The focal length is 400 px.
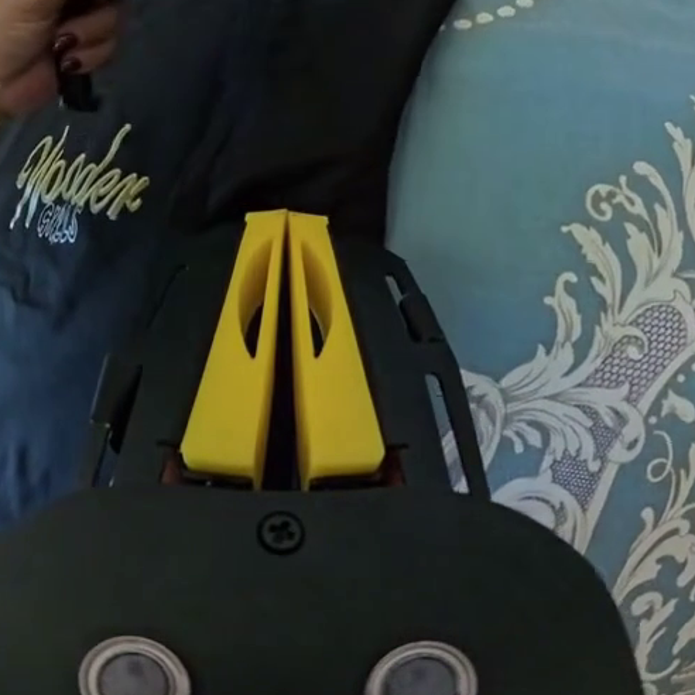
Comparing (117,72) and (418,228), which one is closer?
(418,228)

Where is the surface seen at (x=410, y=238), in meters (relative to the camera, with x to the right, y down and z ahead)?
(0.032, -0.053, 0.192)

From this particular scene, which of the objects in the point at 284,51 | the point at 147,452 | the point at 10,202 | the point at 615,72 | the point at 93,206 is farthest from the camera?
the point at 10,202

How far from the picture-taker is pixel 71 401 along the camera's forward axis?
242 millimetres

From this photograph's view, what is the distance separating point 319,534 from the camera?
0.055 metres

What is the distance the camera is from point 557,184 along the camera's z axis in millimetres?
172

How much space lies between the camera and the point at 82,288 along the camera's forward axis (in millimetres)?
250

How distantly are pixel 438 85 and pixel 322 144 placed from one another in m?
0.079

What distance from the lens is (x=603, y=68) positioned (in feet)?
0.531

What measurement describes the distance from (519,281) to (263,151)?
15.8 cm

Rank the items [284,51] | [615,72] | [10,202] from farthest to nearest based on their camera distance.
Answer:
[10,202] > [284,51] > [615,72]

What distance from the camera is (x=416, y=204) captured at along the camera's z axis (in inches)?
7.59

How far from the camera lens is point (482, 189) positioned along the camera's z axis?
183 mm

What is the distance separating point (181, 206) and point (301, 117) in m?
0.098

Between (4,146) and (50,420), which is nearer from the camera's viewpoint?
(50,420)

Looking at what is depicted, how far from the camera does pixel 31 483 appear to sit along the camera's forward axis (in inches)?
9.65

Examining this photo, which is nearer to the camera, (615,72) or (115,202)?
(615,72)

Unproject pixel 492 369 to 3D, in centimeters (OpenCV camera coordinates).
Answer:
(6.5, 1.2, 17.8)

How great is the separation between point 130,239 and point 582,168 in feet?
0.924

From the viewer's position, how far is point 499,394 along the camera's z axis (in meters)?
0.176

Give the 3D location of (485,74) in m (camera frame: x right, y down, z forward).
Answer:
(0.086, -0.148, 0.184)

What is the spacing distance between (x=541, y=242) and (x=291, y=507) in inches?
6.64
